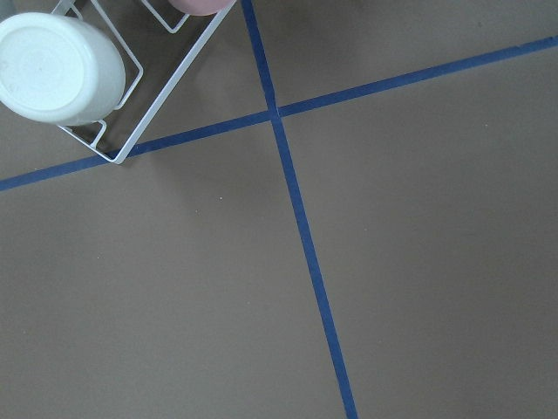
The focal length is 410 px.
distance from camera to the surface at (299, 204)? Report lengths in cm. 37.4 centimetres
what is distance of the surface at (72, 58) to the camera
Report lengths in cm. 21.9 centimetres
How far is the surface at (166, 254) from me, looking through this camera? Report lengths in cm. 37.4 centimetres
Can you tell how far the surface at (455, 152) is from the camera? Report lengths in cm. 37.2 centimetres
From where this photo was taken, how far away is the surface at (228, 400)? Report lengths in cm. 37.0 centimetres
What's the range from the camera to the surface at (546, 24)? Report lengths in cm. 37.4 centimetres
